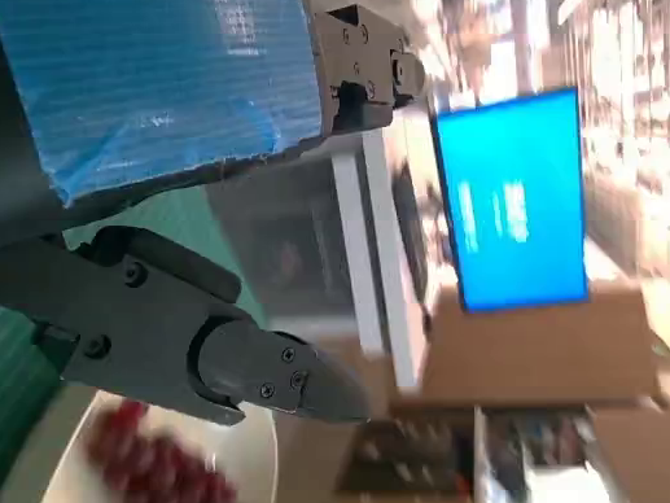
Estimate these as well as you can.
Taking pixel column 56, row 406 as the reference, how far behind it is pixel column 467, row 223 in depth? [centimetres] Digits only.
111

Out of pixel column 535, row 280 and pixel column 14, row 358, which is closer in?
pixel column 14, row 358

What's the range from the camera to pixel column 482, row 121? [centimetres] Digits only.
125

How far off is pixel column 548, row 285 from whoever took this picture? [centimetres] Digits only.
136

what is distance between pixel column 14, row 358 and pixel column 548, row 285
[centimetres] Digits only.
132

